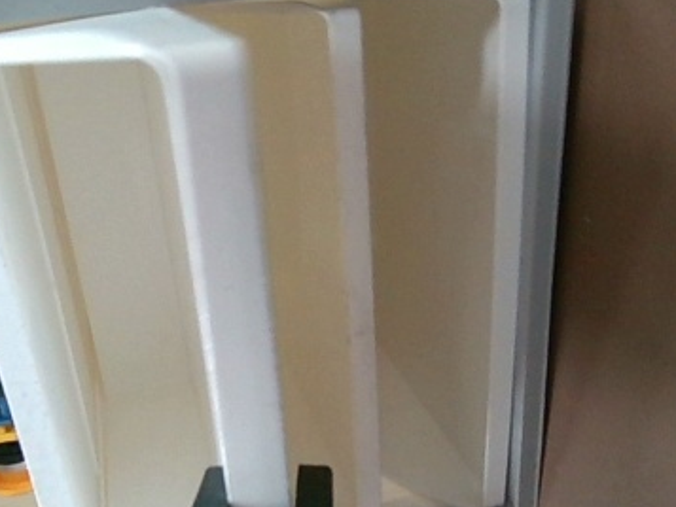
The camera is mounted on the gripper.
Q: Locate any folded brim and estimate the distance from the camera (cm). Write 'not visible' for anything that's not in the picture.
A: not visible
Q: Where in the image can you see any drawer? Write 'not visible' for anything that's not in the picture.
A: (x=250, y=362)
